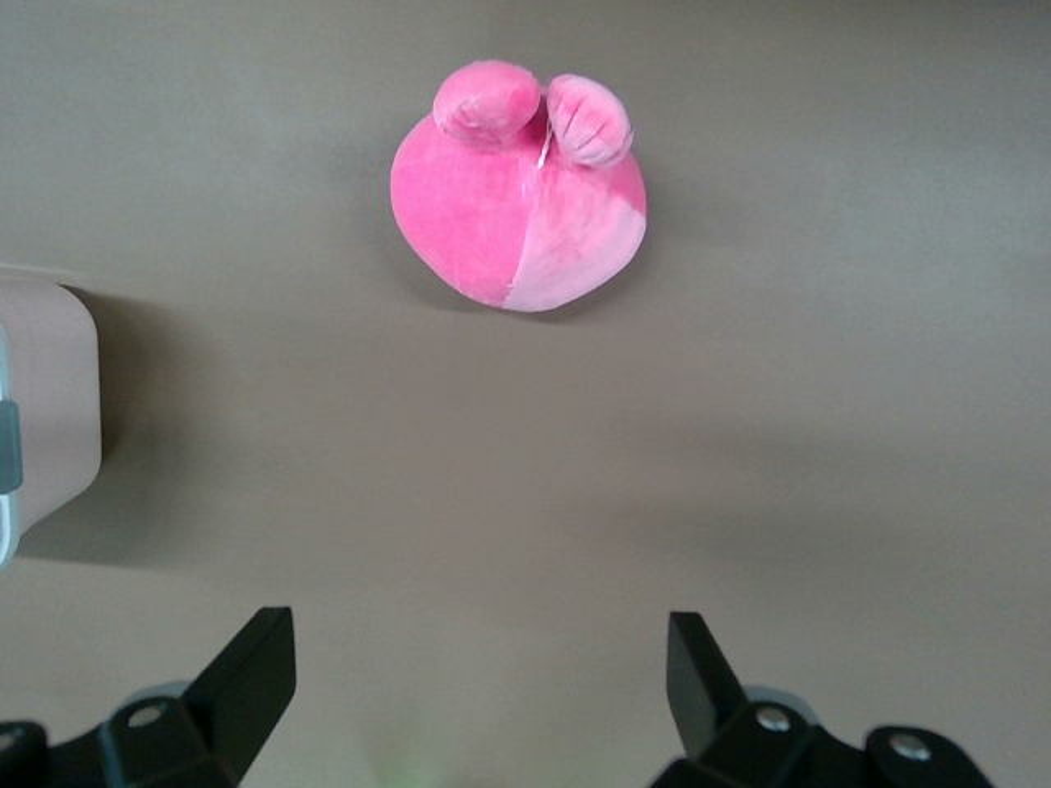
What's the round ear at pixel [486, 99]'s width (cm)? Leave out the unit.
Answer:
5.1
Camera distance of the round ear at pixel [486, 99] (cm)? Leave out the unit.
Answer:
33.2
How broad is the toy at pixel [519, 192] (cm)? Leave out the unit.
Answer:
18.0
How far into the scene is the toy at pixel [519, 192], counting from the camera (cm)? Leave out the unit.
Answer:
38.9
